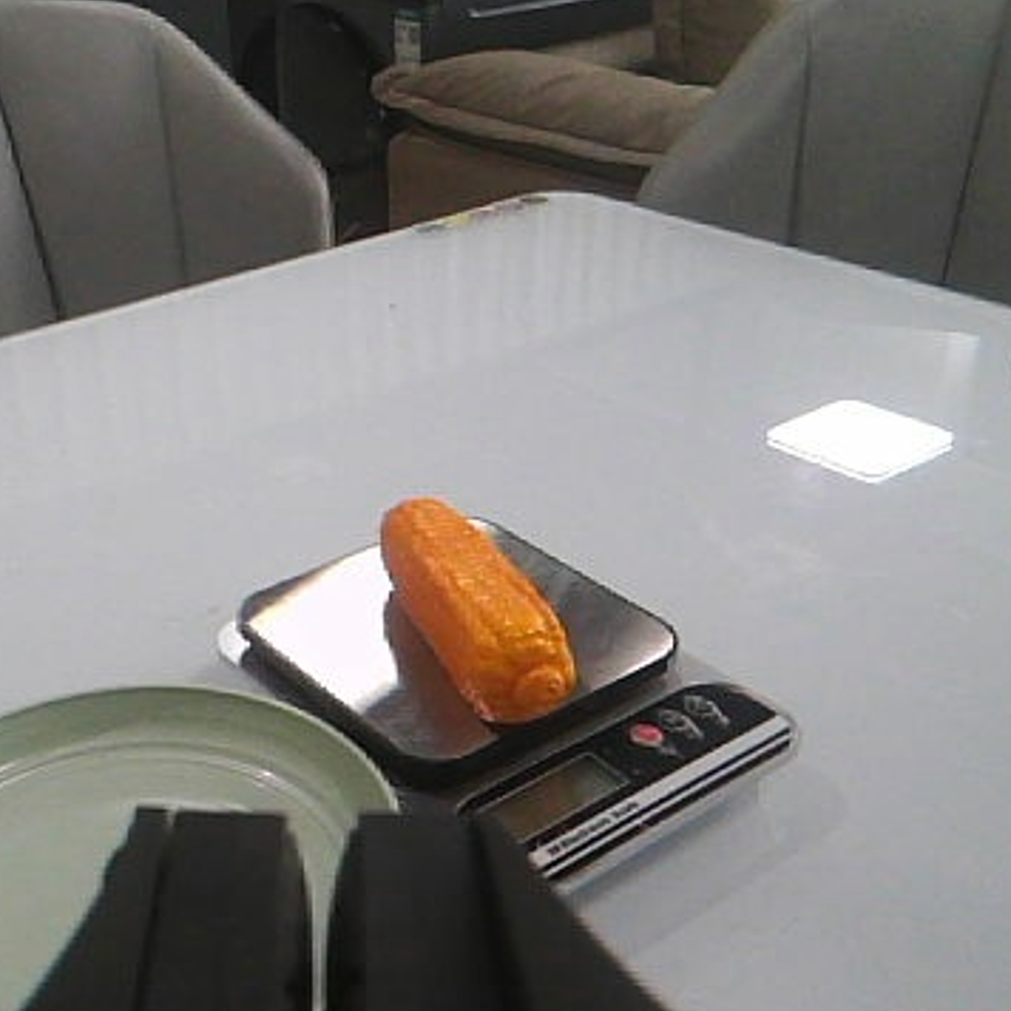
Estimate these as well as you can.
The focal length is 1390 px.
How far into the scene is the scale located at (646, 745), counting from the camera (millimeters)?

514

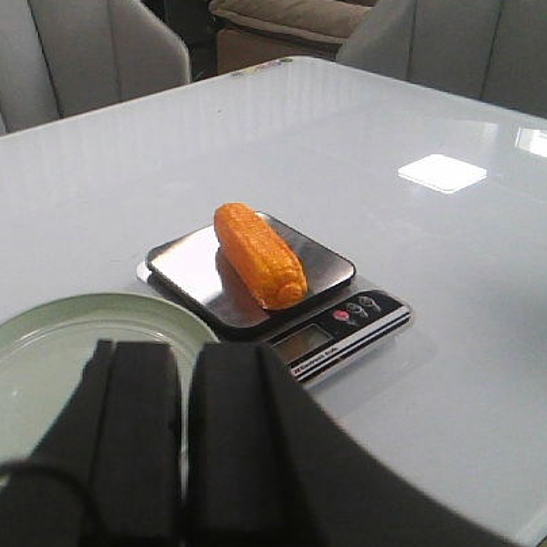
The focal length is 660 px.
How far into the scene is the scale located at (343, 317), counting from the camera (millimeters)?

515

